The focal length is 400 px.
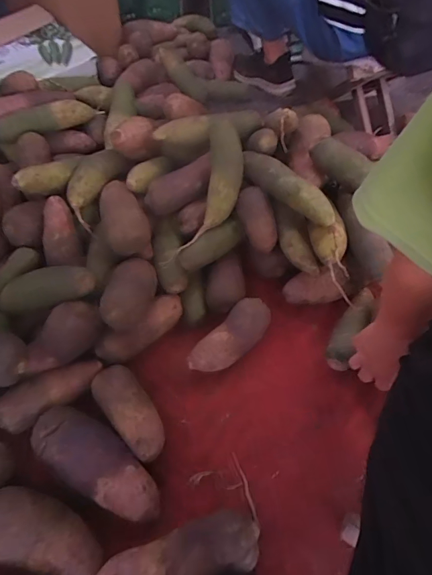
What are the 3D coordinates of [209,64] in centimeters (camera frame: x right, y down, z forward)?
(-1.9, -67.3, 121.5)

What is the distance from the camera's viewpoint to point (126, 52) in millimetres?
1094

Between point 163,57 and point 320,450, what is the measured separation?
1.115 metres

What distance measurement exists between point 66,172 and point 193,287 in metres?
0.323

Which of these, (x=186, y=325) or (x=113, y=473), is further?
(x=186, y=325)

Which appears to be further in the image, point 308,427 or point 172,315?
point 172,315

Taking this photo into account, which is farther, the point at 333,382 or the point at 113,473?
the point at 333,382

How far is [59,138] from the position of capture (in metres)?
0.854

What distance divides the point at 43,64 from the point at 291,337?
0.965 m

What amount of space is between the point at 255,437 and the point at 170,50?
1144 millimetres

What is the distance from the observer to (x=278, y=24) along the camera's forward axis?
46.80 inches

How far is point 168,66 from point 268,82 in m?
0.306

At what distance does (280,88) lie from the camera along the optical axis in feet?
3.935

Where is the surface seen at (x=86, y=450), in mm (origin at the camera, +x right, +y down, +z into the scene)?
(-171, 216, 533)

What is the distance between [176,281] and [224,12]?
4.292 ft

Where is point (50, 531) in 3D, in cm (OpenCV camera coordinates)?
(-20.0, 29.5, 48.8)

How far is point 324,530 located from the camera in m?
0.524

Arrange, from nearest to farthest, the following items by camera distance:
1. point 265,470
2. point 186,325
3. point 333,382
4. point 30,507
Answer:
point 30,507 < point 265,470 < point 333,382 < point 186,325

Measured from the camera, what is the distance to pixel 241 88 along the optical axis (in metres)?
1.206

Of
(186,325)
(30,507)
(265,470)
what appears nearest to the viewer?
(30,507)

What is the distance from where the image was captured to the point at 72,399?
619 mm

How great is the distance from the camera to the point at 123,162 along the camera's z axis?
0.797m

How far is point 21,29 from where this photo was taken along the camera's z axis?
3.624ft
